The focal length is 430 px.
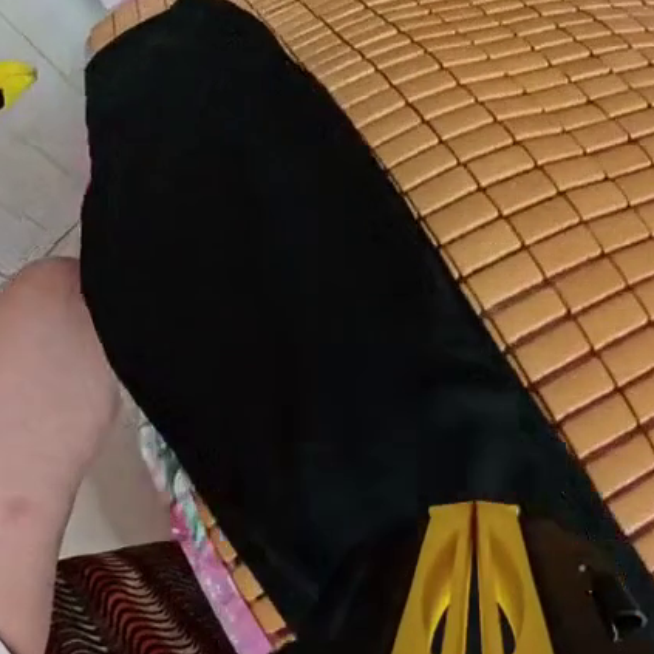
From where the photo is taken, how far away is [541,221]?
0.779 ft

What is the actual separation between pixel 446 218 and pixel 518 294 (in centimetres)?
6.5

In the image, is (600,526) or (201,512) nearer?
(600,526)

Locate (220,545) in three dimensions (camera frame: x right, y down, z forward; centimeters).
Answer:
(-7.1, 12.3, 24.4)

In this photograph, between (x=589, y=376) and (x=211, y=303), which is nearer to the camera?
(x=589, y=376)

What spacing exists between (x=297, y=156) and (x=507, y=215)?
15.0 cm

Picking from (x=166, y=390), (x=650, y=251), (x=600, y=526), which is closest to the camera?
(x=600, y=526)

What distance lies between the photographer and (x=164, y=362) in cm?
28.8

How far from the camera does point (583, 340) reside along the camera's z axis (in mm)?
203

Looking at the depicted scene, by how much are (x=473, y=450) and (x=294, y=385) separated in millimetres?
105

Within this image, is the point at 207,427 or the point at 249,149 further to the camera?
the point at 249,149

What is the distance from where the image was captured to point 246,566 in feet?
0.757

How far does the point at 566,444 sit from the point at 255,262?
8.41 inches

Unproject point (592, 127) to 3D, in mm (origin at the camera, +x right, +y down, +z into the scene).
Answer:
(162, -153, 262)

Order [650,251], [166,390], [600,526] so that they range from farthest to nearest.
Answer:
[166,390] → [650,251] → [600,526]

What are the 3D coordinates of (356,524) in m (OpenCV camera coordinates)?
(0.012, 0.099, 0.208)

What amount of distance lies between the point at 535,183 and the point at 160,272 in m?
0.249

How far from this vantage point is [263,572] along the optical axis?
0.733ft

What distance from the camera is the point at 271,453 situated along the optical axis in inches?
9.46

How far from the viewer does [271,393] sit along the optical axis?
25.2 cm

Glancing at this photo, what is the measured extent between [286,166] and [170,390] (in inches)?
6.49

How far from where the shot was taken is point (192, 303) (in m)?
0.295

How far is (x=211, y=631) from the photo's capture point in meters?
0.457
